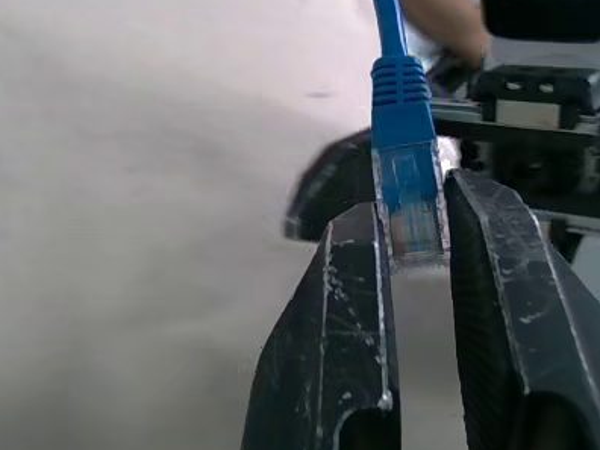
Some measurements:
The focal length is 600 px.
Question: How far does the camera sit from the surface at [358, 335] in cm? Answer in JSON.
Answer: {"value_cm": 6.4}

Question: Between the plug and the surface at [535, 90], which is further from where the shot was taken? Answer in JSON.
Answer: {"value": "surface at [535, 90]"}

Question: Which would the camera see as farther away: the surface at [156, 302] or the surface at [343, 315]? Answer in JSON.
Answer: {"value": "surface at [156, 302]"}

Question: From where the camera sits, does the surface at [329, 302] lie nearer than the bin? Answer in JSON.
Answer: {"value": null}

